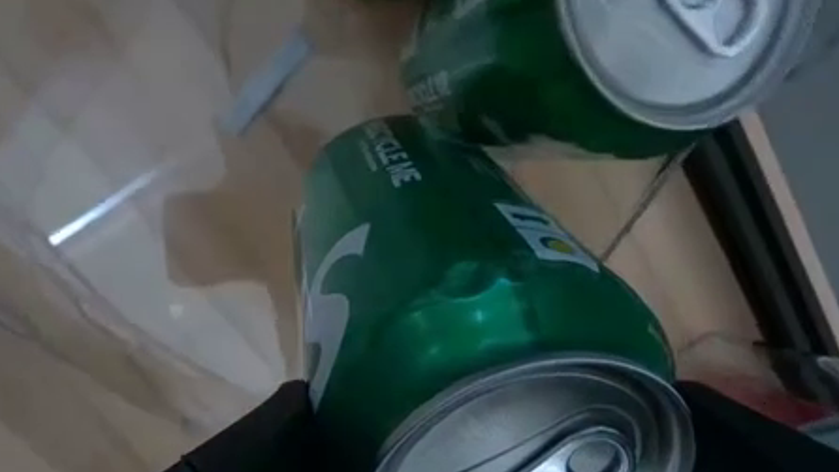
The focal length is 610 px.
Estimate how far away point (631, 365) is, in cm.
8.6
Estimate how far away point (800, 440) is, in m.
0.078
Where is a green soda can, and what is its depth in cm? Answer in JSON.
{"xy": [503, 420], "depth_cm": 8.7}
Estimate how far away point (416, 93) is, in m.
0.202
